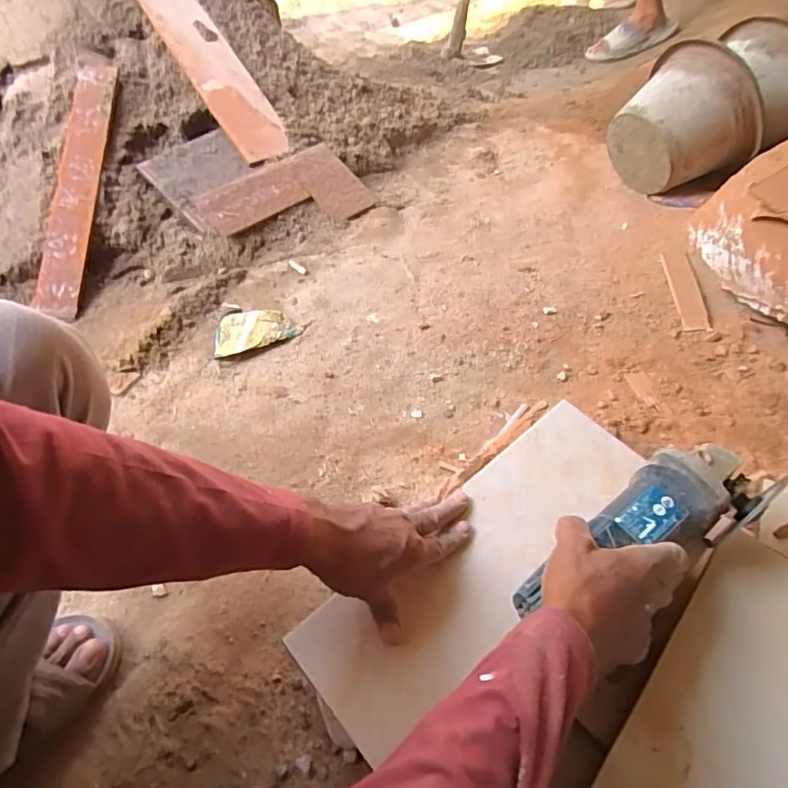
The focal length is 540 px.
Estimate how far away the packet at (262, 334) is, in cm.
81.9
